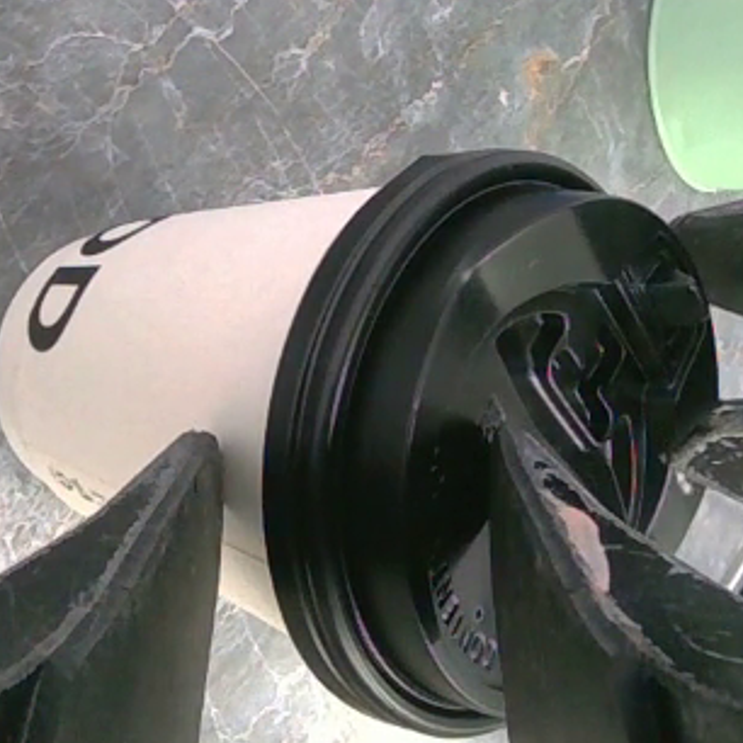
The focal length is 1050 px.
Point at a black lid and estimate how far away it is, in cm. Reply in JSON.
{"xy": [501, 299], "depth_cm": 14.2}
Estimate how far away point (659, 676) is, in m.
0.069
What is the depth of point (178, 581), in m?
0.109
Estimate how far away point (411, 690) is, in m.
0.145
